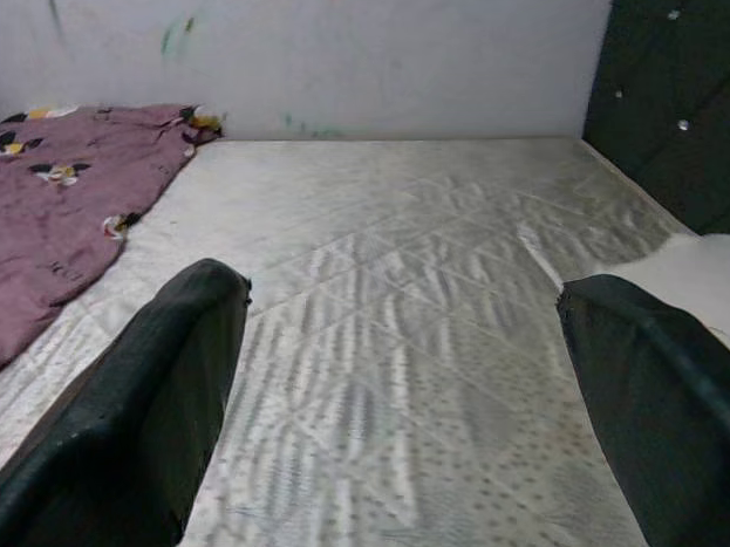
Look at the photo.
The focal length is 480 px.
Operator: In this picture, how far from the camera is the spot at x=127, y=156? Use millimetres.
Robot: About 1208 mm from the camera.
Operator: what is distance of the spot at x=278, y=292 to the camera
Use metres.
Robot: 0.769 m or so.
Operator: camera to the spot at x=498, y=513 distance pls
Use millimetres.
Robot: I'd say 466 mm.
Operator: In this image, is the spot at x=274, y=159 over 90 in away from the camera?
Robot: No
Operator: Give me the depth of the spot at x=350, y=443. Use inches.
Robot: Roughly 21.0 in from the viewpoint.
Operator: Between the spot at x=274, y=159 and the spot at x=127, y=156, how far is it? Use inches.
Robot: Straight line: 14.5 in.
